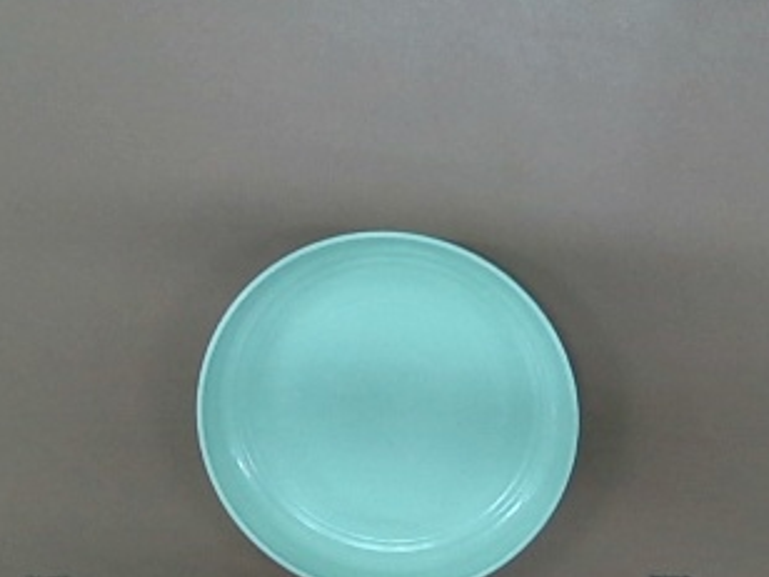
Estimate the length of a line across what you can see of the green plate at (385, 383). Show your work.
Real span ≈ 19.6 cm
Edges: (198, 415), (575, 415)
Apparent span = 575 − 198 = 377 px
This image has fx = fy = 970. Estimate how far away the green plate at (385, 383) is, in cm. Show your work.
Depth = focal length × real span / apparent span = 970 × 19.6 / 377 = 50.4 cm
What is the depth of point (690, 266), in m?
0.503
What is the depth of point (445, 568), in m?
0.514
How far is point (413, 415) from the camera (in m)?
0.519
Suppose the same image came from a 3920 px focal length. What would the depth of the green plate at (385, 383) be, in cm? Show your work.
Depth = focal length × real span / apparent span = 3920 × 19.6 / 377 = 203.8 cm
